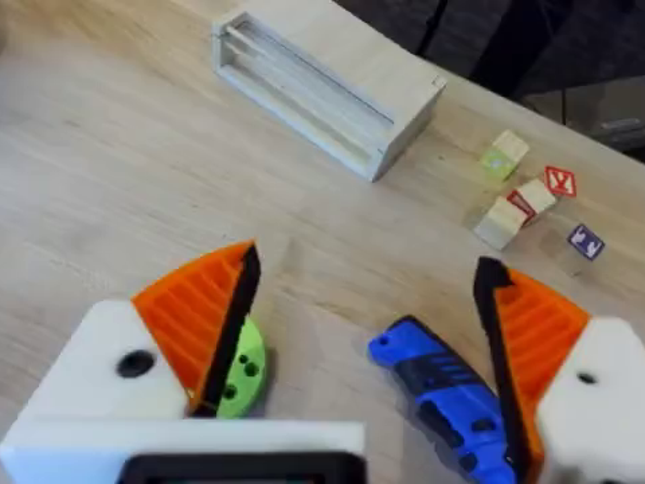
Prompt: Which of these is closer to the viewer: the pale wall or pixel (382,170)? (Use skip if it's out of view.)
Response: skip

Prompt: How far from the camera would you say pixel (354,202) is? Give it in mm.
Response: 426

